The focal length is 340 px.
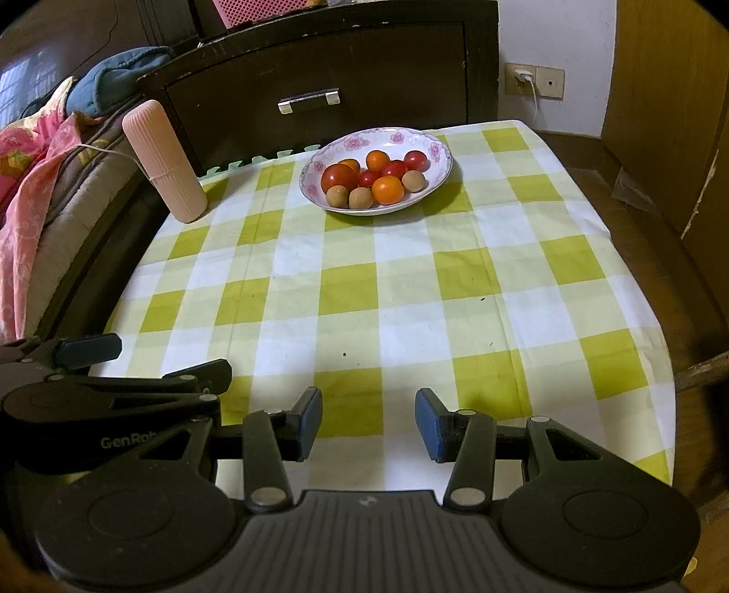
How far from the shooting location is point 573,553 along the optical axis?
37 mm

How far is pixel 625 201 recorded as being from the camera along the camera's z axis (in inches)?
26.92

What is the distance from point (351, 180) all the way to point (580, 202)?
270mm

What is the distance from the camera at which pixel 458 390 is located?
0.249m

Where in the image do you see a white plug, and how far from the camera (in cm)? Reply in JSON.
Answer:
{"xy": [524, 79], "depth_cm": 62.7}

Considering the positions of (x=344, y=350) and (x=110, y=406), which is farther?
(x=344, y=350)

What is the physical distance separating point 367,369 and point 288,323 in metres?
0.091

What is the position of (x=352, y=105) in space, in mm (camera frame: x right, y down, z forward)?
(-20, -311, 431)

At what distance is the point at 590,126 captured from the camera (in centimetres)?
71.3

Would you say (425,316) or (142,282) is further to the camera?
(142,282)

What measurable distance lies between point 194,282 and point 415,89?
395mm

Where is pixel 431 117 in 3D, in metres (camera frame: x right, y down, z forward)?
(0.097, -0.299, 0.438)

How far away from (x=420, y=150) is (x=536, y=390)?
0.327 metres

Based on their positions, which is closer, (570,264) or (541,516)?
(541,516)

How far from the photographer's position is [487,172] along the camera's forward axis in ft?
1.250

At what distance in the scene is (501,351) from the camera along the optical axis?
0.259 metres

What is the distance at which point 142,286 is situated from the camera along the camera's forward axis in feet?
1.243

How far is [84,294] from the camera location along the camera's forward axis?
330 mm
